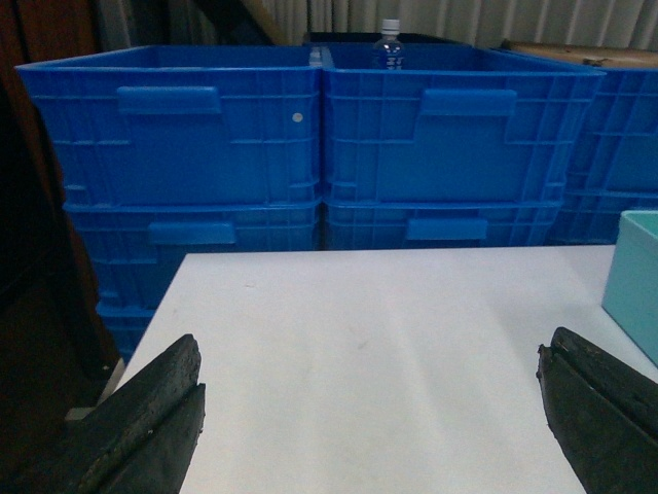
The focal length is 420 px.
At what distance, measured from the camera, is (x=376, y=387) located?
1.112 ft

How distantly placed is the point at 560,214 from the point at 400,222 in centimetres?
24.1

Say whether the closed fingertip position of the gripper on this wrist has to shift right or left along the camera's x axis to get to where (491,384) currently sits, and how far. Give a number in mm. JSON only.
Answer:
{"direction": "right", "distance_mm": 119}

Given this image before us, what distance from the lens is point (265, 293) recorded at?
446 millimetres

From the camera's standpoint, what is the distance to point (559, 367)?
3.64 inches

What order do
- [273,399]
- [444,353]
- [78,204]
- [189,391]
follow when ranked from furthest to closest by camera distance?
[78,204] → [444,353] → [273,399] → [189,391]

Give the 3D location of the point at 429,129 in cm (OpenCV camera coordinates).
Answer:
(10.5, -14.6, 47.5)

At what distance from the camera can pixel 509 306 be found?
43.2 cm

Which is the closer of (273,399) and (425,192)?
(273,399)

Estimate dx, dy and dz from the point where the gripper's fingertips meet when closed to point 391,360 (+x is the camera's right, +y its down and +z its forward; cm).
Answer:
(3.9, 6.9, 26.6)

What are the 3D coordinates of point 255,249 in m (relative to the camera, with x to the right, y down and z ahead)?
(-0.105, -0.009, 0.533)

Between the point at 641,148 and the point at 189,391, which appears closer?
the point at 189,391

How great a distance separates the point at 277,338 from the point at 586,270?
370 mm

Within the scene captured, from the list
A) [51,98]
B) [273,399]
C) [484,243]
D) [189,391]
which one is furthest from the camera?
[484,243]

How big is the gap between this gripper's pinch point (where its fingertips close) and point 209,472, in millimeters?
232

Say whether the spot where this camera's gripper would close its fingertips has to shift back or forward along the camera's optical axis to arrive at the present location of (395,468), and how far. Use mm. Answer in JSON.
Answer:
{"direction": "forward", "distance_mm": 177}

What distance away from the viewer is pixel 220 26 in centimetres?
114.6

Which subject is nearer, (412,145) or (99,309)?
(412,145)

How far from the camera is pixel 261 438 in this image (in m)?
0.297

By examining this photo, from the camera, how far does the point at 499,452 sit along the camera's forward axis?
28.9 cm

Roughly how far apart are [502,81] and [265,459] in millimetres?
435

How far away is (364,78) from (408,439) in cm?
35.5

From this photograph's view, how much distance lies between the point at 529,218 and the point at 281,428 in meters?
0.418

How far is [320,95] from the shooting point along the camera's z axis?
1.542ft

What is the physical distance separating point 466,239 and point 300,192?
225 mm

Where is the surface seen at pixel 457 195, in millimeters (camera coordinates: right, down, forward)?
(151, -78, 523)

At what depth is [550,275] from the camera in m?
0.480
